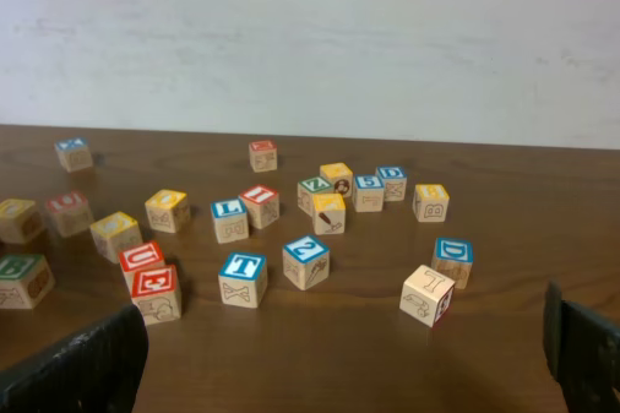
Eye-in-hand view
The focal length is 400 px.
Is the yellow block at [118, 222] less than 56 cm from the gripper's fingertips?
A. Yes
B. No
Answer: A.
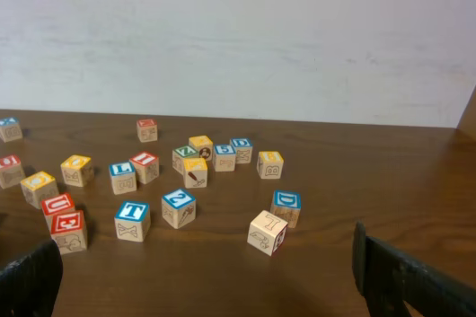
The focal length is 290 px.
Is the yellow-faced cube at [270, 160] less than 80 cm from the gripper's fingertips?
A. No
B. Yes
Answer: B.
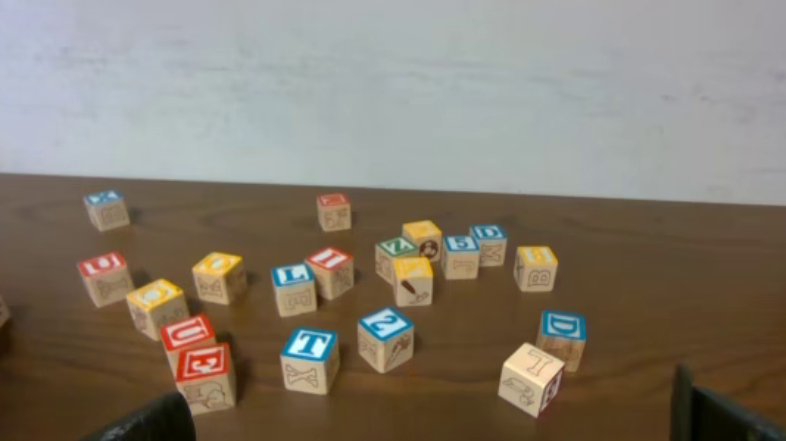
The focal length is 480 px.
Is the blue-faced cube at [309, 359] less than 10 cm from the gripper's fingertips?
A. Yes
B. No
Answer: B.
